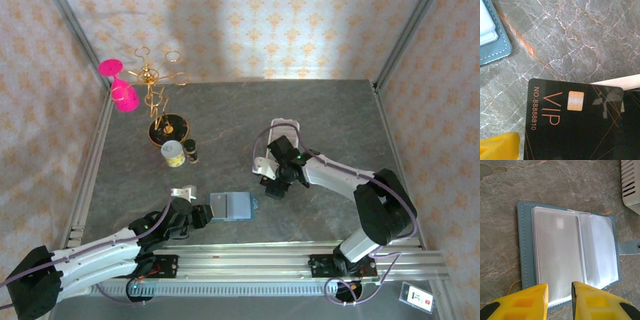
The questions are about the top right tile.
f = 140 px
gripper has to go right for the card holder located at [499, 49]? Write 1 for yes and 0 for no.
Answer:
0
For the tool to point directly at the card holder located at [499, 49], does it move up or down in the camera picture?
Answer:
up
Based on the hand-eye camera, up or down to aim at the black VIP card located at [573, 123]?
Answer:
up
